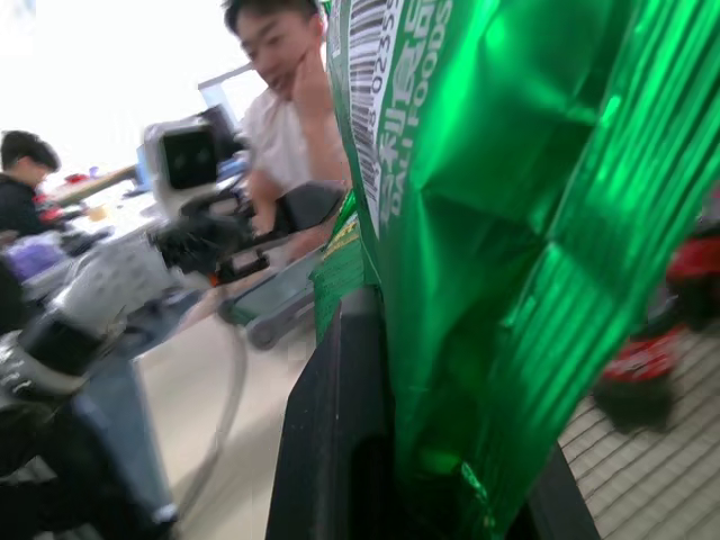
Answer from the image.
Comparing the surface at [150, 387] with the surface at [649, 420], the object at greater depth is the surface at [150, 387].
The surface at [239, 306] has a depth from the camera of 57.2 cm.
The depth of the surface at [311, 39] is 85.7 cm.
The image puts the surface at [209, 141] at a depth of 30.3 cm.
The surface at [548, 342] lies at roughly 4.9 cm from the camera.
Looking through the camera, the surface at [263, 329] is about 50.5 cm away.
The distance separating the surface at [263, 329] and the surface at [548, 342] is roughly 47.7 cm.
